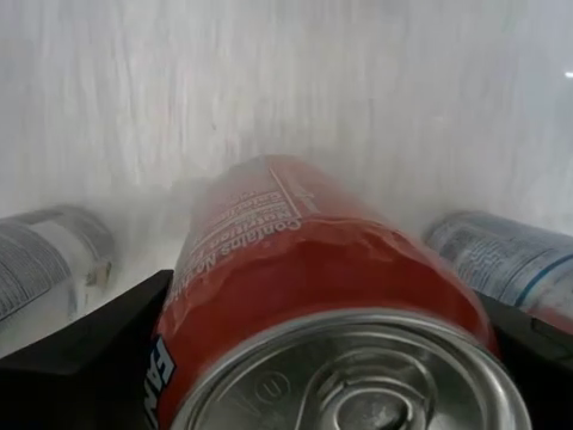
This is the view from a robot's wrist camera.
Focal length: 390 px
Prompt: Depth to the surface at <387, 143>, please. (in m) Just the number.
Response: 0.185

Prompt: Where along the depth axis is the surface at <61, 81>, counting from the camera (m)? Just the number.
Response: 0.168

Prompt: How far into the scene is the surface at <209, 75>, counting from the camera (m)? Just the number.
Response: 0.173

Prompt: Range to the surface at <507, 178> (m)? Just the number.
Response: 0.193

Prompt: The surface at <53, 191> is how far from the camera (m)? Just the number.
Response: 0.175

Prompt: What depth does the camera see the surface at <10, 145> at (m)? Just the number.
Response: 0.170

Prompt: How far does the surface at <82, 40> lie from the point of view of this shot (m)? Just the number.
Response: 0.166

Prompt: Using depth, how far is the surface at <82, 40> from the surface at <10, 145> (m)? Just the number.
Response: 0.060

